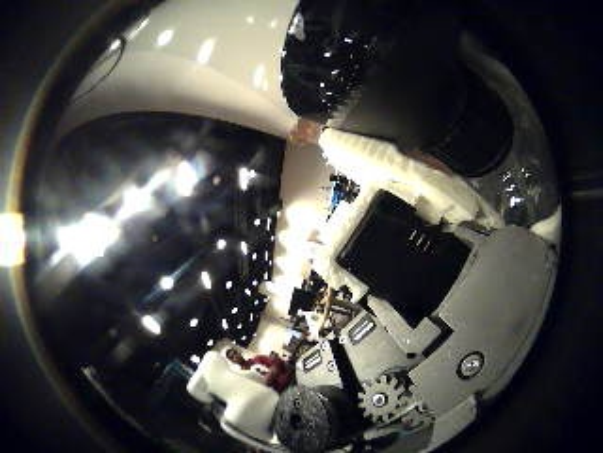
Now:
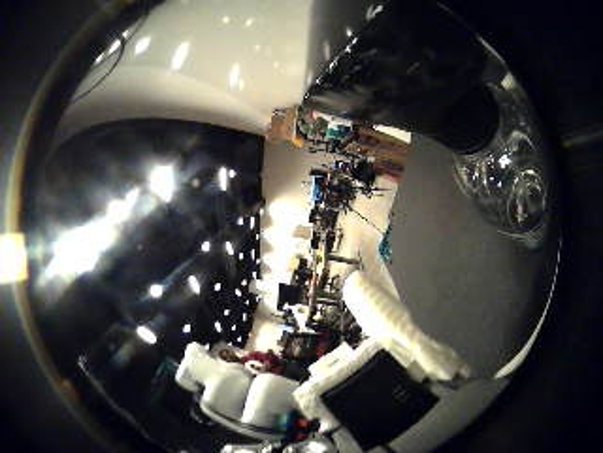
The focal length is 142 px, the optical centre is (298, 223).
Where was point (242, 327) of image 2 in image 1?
[249, 327]
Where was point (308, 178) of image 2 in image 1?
[328, 183]
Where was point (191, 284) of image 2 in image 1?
[202, 280]
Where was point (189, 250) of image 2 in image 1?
[204, 246]
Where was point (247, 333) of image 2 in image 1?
[253, 333]
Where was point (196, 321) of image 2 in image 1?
[205, 318]
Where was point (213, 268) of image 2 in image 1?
[226, 266]
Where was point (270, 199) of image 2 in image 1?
[288, 201]
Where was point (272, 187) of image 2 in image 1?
[291, 190]
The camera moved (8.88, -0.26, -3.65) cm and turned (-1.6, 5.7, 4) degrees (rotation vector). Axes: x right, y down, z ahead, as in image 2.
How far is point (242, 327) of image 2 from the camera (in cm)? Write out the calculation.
Match in image 1: (249, 327)
Lens distortion: too large to triangulate
Depth ≈ 609.3 cm
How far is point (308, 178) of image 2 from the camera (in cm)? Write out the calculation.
Match in image 1: (328, 183)
Lens distortion: small
Without the rotation = (328, 183) rotated by (1.6, -5.7, -4) degrees = (311, 178)
Shift in x = 311 - 308 = 3 px, too small to triangulate
Depth ≈ 560.5 cm
